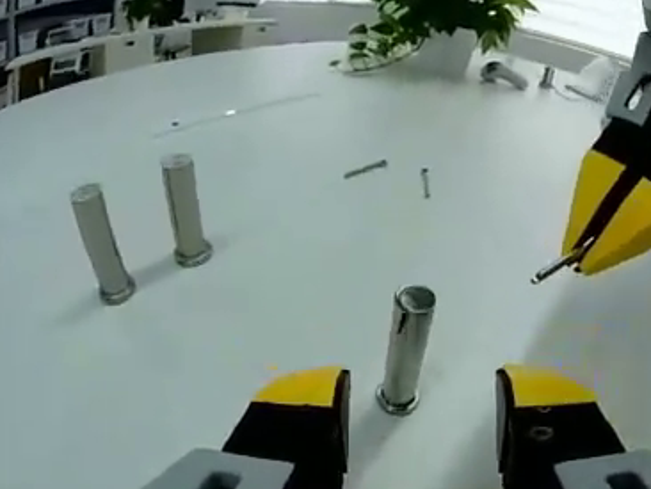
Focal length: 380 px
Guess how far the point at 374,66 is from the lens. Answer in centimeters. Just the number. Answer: 78.9
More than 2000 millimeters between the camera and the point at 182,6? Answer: yes
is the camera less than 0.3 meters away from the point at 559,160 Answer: no
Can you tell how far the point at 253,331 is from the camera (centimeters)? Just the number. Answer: 18.8
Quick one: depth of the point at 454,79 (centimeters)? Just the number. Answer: 81.3
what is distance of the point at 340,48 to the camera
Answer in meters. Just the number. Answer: 1.107
